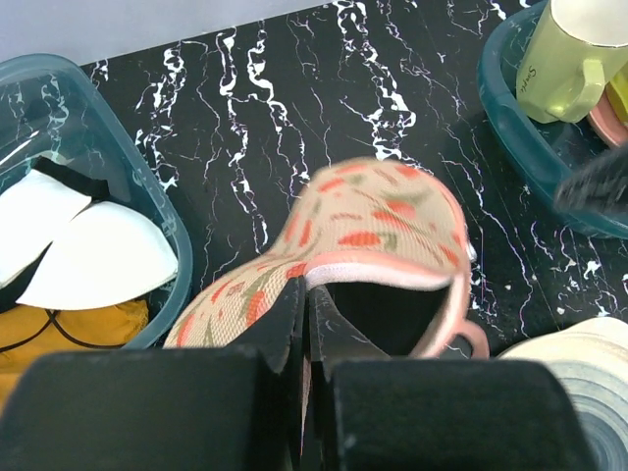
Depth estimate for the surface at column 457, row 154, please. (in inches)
16.1 in
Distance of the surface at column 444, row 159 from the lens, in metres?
0.409 m
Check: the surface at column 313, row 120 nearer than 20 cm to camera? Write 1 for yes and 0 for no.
0
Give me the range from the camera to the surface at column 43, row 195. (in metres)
0.395 m
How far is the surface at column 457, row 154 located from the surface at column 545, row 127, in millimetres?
101 mm
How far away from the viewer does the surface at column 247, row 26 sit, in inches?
19.7 in
